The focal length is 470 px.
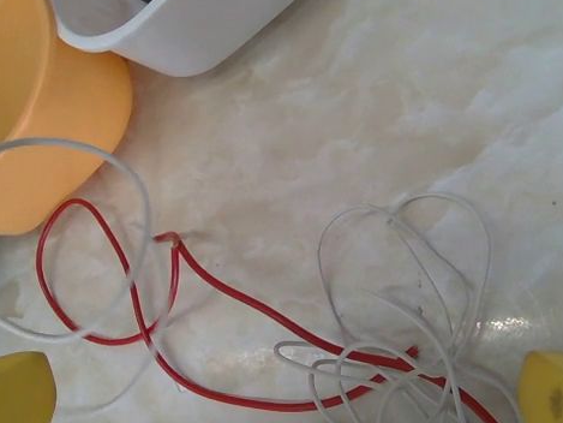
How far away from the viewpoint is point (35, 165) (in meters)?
0.235

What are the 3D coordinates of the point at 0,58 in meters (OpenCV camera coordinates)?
(-0.216, -0.118, 0.357)

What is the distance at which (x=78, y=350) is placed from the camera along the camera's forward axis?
0.268 m

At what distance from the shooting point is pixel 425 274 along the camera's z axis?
18.0 cm

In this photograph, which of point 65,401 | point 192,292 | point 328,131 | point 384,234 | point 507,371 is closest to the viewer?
point 507,371

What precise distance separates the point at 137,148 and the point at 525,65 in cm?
20.1

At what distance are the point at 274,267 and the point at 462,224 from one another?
83mm

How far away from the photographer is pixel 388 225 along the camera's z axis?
0.191m

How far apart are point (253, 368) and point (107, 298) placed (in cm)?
10.1

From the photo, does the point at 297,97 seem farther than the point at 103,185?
No

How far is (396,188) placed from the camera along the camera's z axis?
192 mm

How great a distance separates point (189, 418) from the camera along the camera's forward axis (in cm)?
22.3

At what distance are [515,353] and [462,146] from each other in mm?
77

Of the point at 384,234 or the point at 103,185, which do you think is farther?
the point at 103,185

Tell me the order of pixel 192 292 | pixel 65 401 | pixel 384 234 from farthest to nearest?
pixel 65 401
pixel 192 292
pixel 384 234

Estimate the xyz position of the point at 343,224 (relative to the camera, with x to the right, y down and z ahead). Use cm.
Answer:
(2.6, 0.5, 20.1)

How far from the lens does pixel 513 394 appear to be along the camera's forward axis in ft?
0.525

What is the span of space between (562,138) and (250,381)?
0.520 ft

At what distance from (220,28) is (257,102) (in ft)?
0.129

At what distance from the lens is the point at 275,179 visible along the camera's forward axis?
22.1 cm

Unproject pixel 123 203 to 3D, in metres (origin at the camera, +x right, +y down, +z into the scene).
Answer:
(-0.090, -0.005, 0.269)

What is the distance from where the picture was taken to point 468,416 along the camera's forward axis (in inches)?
6.53

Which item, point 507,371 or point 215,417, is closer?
point 507,371
